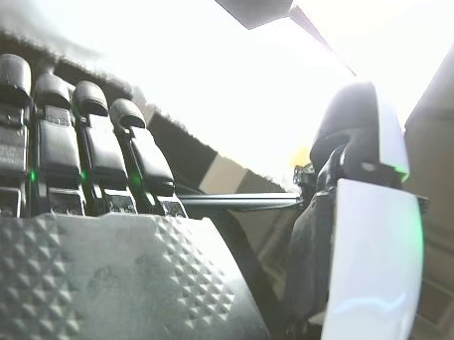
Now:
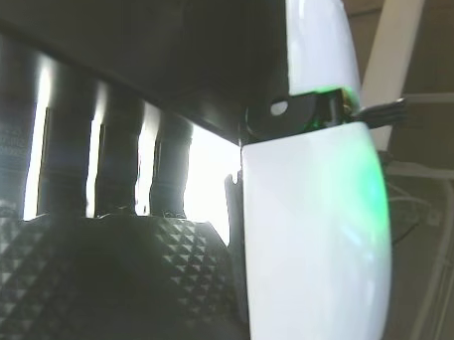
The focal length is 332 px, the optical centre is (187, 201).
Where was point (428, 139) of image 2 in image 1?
out of view
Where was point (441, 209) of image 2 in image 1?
out of view
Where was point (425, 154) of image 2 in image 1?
out of view
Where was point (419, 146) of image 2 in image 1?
out of view
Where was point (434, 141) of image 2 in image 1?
out of view
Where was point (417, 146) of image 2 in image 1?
out of view
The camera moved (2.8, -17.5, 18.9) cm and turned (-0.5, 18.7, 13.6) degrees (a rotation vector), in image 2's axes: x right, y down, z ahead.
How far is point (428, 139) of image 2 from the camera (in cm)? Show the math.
Match in image 1: out of view, so can't triangulate
Depth by eye ≈ 145.0 cm
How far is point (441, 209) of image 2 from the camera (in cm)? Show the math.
Match in image 1: out of view, so can't triangulate
Depth by eye ≈ 144.0 cm
